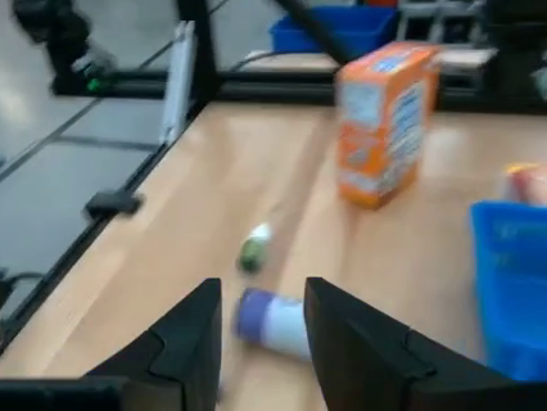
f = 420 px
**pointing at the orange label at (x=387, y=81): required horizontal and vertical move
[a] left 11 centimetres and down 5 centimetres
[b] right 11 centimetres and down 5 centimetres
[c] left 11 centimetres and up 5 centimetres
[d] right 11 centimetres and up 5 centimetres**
[d]

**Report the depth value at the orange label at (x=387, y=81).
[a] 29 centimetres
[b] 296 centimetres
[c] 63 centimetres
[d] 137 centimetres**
[a]

